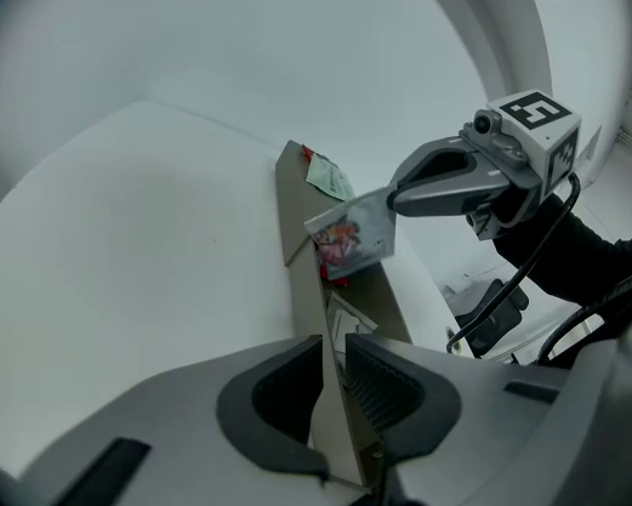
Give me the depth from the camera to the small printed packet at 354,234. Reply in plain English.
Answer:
Its depth is about 175 millimetres.
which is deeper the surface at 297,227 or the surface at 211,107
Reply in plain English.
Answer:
Looks like the surface at 211,107.
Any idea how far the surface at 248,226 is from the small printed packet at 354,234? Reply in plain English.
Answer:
Roughly 132 millimetres in a straight line.
